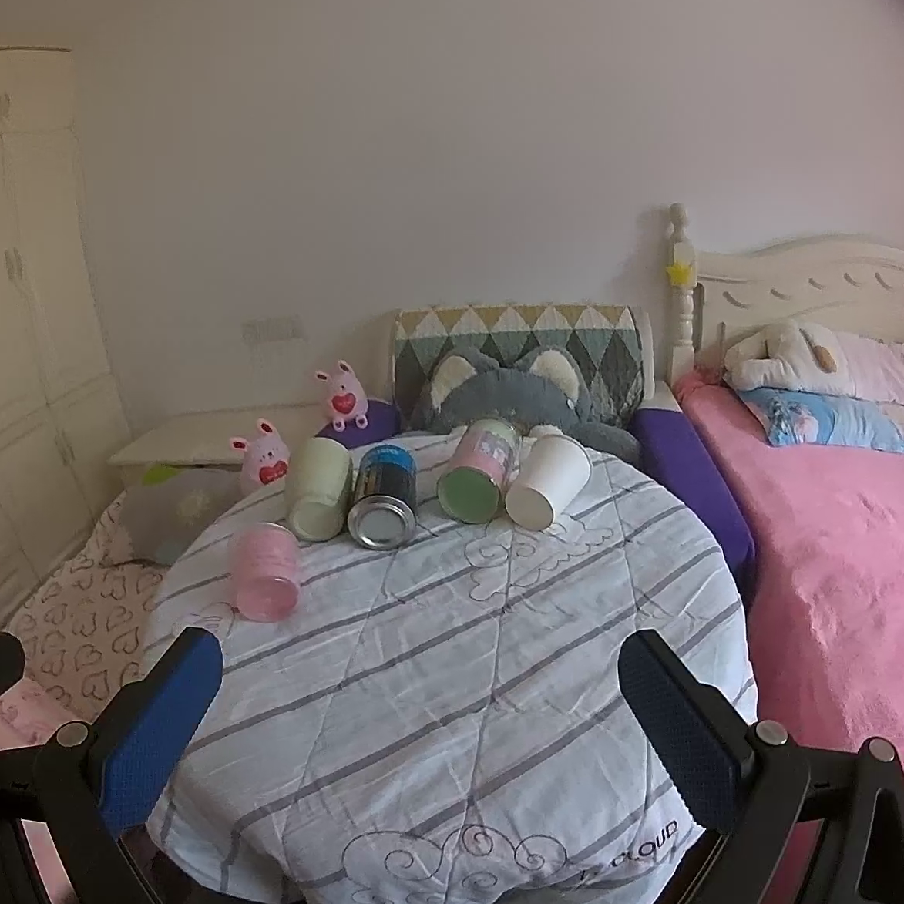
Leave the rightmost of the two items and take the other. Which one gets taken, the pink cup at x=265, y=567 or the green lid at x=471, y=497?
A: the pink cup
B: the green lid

A

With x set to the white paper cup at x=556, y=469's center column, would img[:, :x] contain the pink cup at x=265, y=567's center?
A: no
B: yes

B

